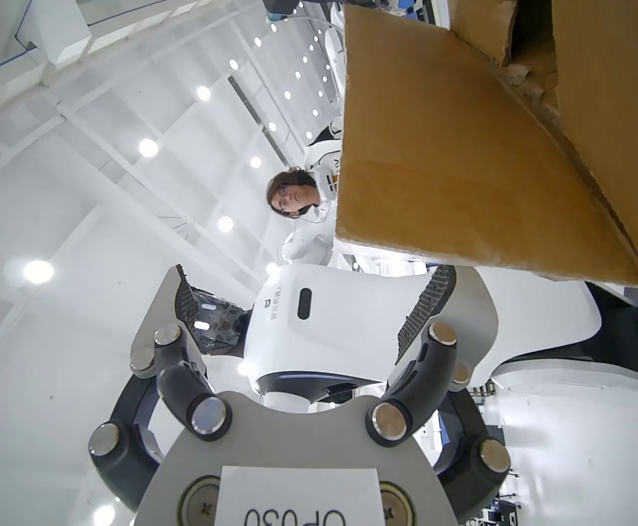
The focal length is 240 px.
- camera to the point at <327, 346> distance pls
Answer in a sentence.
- The depth of the point at <327, 346> is 43.7 cm.
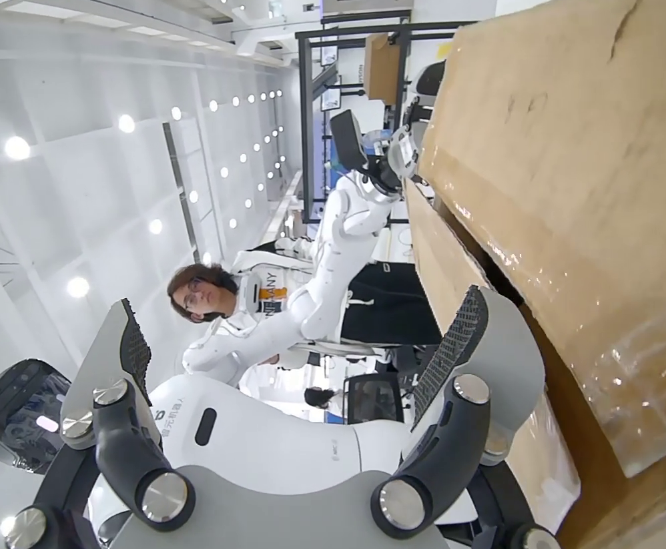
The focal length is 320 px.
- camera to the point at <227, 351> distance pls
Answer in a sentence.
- The depth of the point at <227, 351> is 72.6 cm.
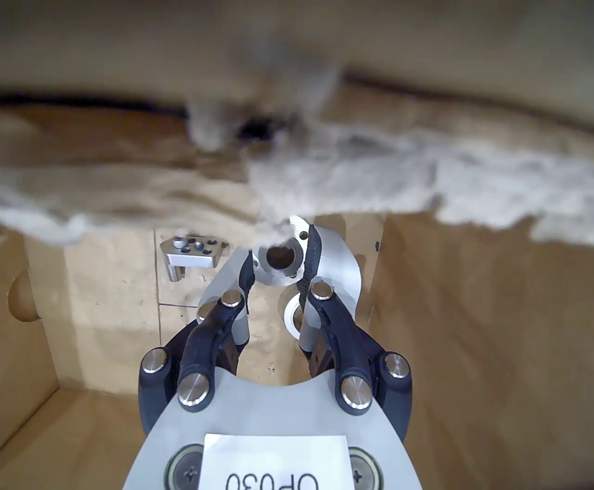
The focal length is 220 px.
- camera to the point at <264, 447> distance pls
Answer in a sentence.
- The depth of the point at <264, 447> is 4.9 cm.
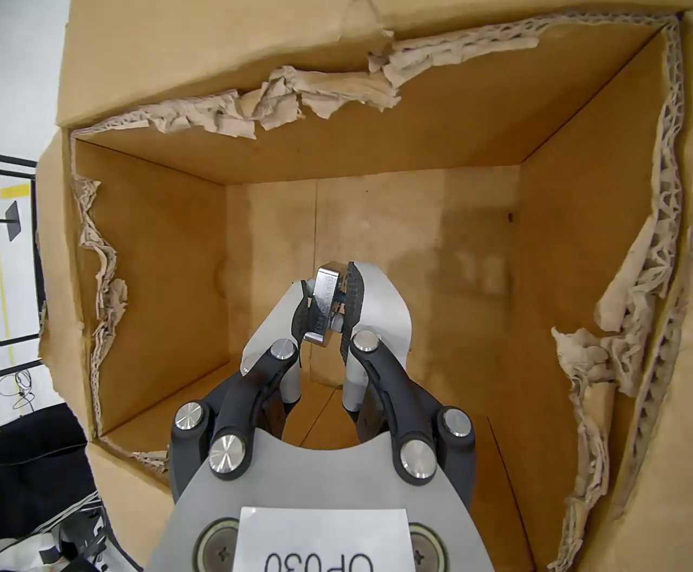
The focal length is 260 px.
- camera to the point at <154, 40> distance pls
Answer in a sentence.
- The depth of the point at <154, 40> is 11.8 cm.
